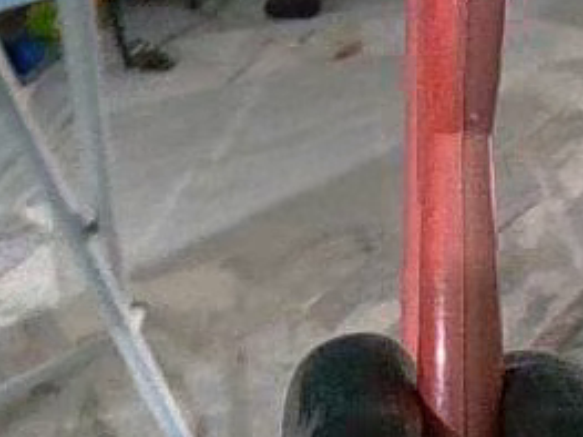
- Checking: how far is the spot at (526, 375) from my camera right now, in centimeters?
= 8.1
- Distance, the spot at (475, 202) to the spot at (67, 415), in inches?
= 43.3
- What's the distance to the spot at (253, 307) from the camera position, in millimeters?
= 1263
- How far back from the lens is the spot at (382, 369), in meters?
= 0.085
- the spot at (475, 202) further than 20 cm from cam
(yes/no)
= No.
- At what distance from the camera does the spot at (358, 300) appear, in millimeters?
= 1242
